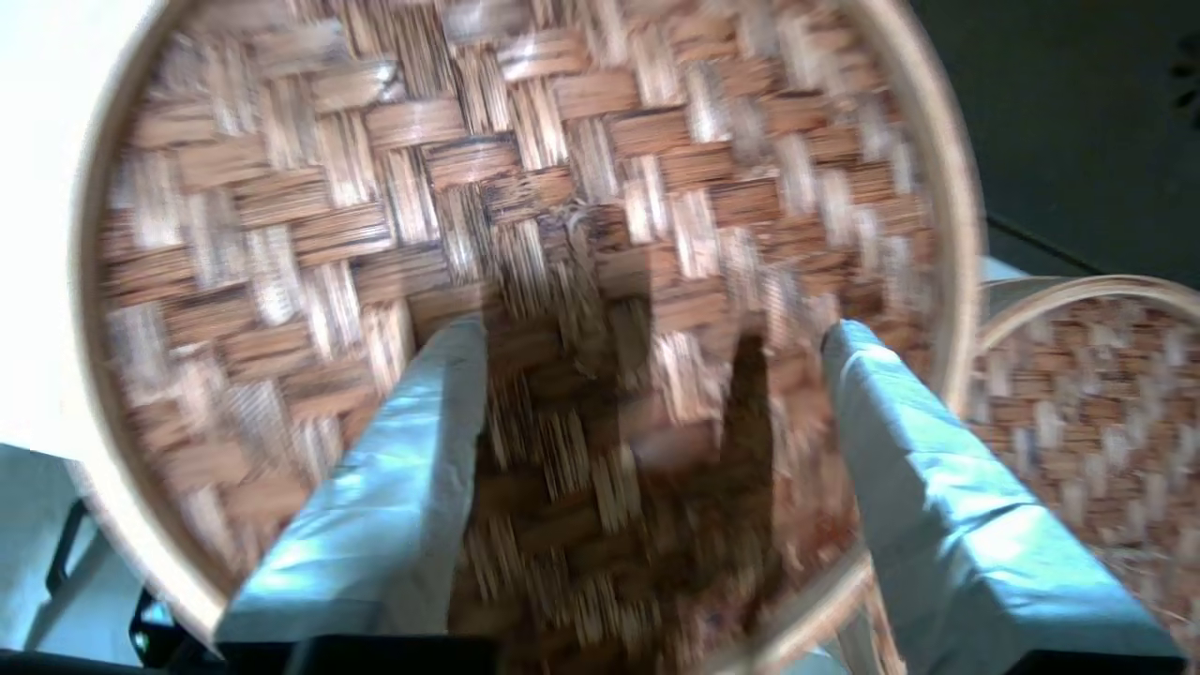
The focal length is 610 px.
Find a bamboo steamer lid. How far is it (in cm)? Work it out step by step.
Location: (660, 176)
Opposite edges: (75, 334), (972, 334)
Size in the image = 972 - 75 = 897 px
True size: about 26.4 cm
Distance = focal length * true size / size in the image = 610 * 26.4 / 897 = 18.0 cm
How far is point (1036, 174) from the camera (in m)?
0.353
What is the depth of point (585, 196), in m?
0.178
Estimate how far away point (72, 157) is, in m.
0.151
